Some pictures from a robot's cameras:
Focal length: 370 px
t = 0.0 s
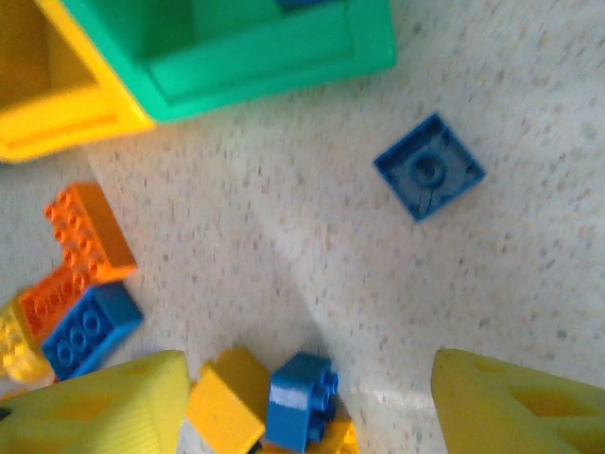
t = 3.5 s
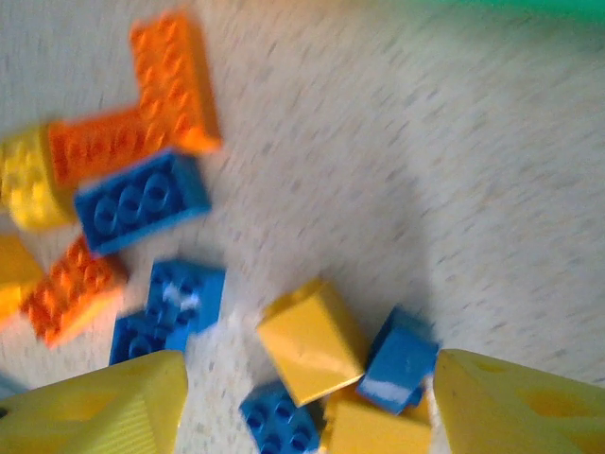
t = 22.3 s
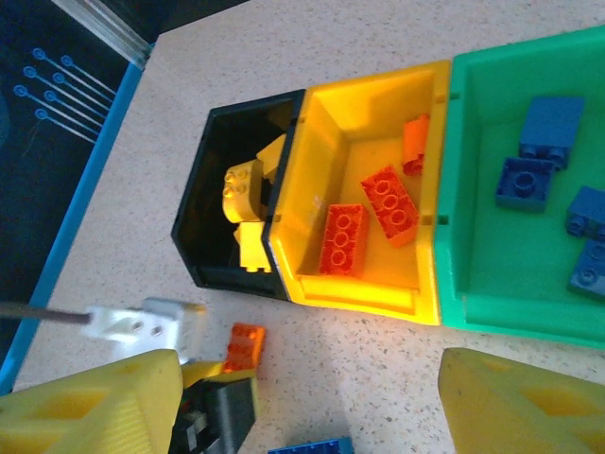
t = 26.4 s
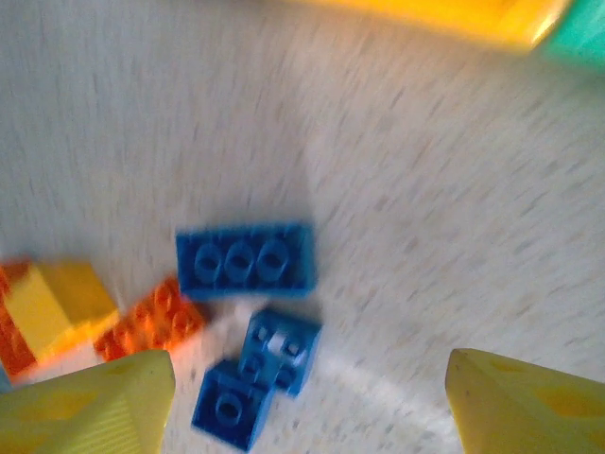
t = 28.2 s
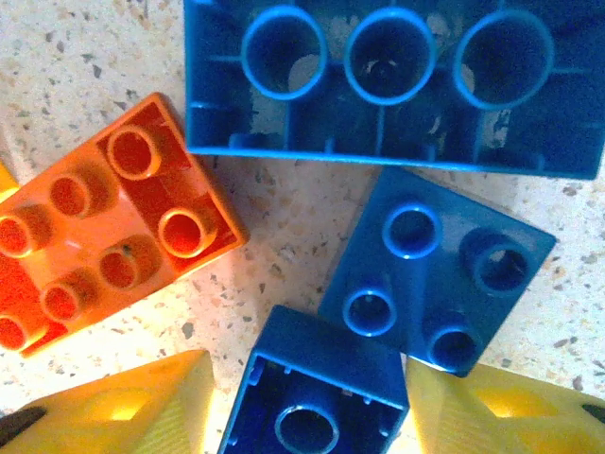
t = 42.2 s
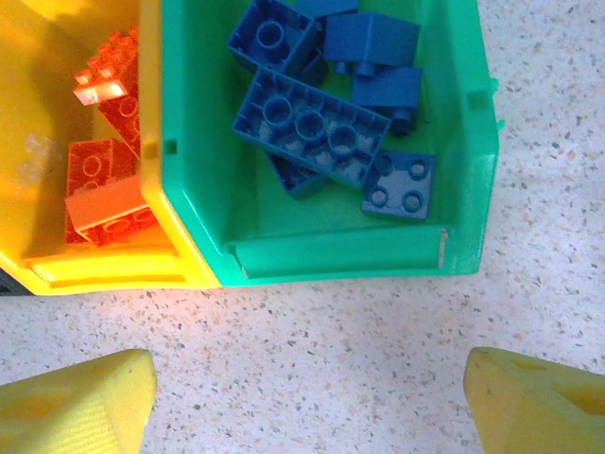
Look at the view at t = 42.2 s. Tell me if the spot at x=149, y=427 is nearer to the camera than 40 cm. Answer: yes
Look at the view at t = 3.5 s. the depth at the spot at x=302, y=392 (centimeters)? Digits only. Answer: 15.5
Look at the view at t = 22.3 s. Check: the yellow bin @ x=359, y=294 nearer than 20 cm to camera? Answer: no
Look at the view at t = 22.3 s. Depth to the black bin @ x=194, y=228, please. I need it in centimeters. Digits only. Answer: 36.3
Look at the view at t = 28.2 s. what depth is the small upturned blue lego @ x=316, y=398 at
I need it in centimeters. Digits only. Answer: 7.2
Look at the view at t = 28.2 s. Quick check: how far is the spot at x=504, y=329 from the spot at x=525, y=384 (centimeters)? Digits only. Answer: 1.8
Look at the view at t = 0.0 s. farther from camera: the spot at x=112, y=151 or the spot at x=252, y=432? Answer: spot at x=112, y=151
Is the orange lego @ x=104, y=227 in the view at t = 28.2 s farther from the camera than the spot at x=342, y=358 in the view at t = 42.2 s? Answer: no
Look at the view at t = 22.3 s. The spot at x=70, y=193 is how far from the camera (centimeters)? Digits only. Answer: 68.5
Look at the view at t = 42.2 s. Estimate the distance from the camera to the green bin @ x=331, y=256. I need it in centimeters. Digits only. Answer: 16.4
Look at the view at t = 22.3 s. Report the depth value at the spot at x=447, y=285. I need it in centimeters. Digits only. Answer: 22.6
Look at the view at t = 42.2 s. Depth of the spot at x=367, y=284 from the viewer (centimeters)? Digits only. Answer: 19.8
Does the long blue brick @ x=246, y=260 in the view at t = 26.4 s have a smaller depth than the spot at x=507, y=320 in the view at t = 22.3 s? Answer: yes
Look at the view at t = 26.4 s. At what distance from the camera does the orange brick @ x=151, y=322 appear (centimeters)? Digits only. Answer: 18.5
